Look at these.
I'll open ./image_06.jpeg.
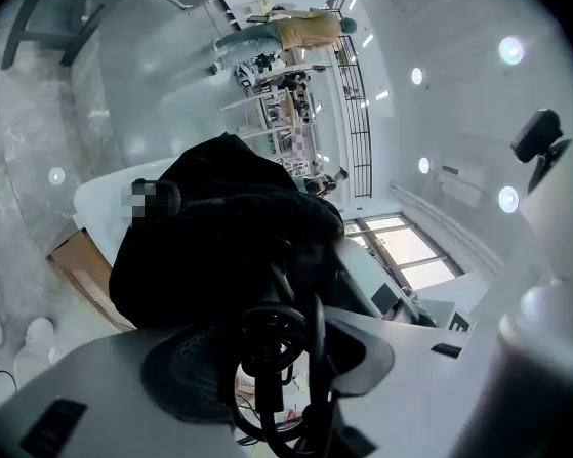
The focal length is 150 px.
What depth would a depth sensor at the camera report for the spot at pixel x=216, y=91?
Along the camera's viewing axis, the spot at pixel x=216, y=91 is 1.20m out.
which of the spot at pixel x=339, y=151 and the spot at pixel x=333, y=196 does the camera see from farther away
Comparing how far the spot at pixel x=339, y=151 and the spot at pixel x=333, y=196 are from the camera, the farther is the spot at pixel x=333, y=196.
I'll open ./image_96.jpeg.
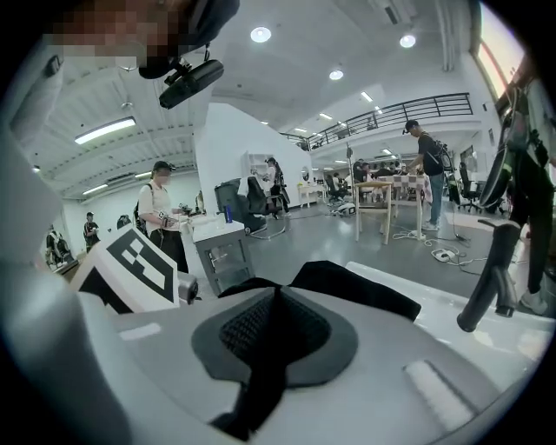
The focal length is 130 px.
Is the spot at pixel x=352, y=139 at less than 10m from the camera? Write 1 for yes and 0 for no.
1
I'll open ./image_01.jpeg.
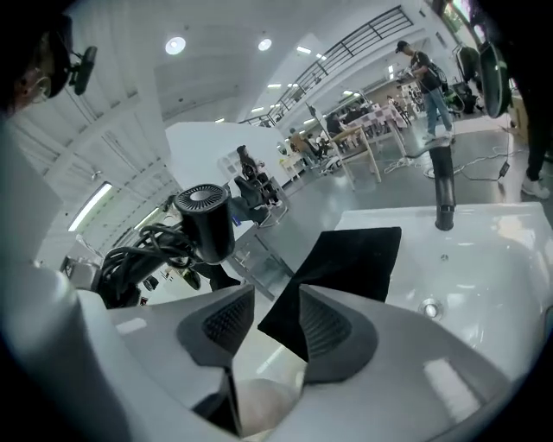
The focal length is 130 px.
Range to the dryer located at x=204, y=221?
From where the picture was taken, the dryer located at x=204, y=221 is about 0.14m away.
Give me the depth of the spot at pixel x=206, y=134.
The picture puts the spot at pixel x=206, y=134 at a depth of 3.05m.
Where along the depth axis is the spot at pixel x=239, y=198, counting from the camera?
The spot at pixel x=239, y=198 is at a depth of 2.38m.
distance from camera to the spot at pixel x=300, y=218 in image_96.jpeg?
The distance between the lens and the spot at pixel x=300, y=218 in image_96.jpeg is 3.11m.
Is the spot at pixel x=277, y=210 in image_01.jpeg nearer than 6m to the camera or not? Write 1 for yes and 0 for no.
1
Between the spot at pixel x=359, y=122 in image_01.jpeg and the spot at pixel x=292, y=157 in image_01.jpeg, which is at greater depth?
In terms of distance to the camera, between the spot at pixel x=359, y=122 in image_01.jpeg and the spot at pixel x=292, y=157 in image_01.jpeg the larger belongs to the spot at pixel x=292, y=157 in image_01.jpeg.
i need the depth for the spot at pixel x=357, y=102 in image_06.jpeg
The range from the camera to the spot at pixel x=357, y=102 in image_06.jpeg is 4.48m.
